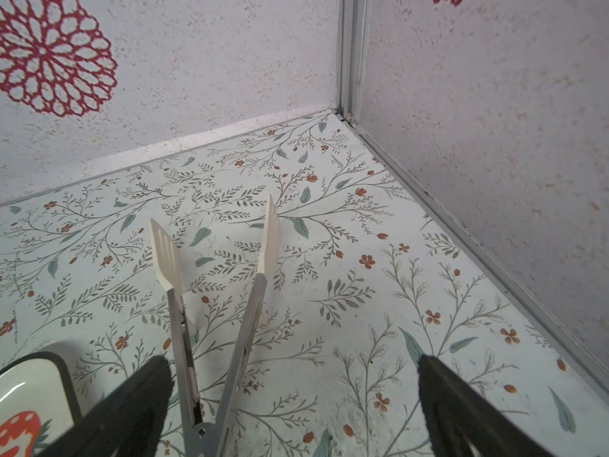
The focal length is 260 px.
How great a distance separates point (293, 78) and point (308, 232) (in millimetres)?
308

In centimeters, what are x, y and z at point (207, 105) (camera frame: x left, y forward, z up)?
(17.3, 45.4, 20.6)

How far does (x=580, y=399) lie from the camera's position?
20.4cm

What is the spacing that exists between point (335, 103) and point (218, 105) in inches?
9.13

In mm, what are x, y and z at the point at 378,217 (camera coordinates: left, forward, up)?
(-91, 323, 13)

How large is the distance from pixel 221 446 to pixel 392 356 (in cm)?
14.7

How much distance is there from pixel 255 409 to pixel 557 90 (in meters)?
0.359

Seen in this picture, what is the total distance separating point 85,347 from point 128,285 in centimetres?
6.6

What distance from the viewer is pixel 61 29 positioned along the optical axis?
32.8 centimetres

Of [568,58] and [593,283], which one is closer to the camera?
[568,58]

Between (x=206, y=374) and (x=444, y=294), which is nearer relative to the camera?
(x=206, y=374)

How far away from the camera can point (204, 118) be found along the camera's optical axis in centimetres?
46.7

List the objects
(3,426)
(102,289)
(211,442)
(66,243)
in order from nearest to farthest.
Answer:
1. (211,442)
2. (3,426)
3. (102,289)
4. (66,243)

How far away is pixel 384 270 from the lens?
10.98 inches

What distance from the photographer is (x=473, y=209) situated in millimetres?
340

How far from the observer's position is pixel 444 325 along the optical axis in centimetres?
24.3

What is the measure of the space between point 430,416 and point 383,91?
450mm

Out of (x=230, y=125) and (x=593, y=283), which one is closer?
(x=593, y=283)

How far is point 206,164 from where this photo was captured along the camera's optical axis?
1.378 feet

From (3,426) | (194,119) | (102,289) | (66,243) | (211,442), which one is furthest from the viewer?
(194,119)

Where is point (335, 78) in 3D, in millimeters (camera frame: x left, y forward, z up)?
(-60, 506, 274)

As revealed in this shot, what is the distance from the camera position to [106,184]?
412 millimetres

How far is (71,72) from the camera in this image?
0.360 metres
